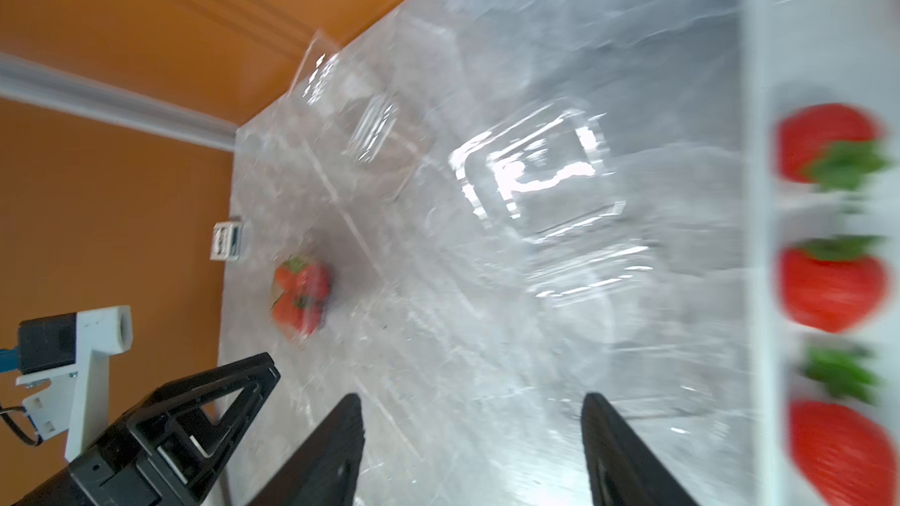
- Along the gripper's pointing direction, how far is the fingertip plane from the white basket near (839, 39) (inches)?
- approx. 5.5 in
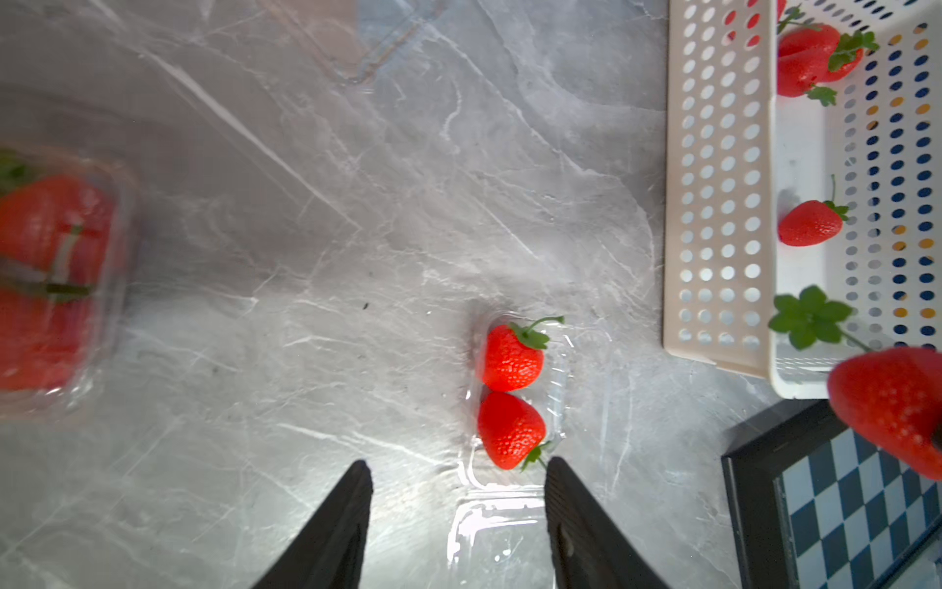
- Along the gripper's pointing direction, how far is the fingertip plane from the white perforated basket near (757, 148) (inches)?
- approx. 6.9 in
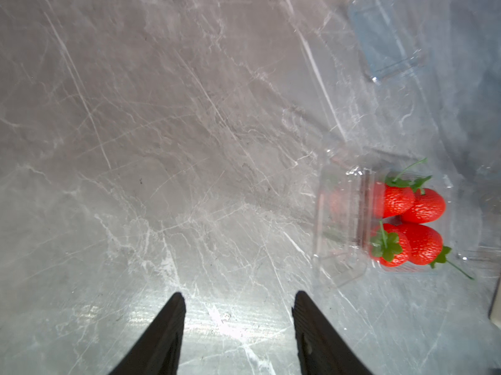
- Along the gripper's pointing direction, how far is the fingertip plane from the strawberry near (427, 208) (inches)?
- approx. 4.9 in
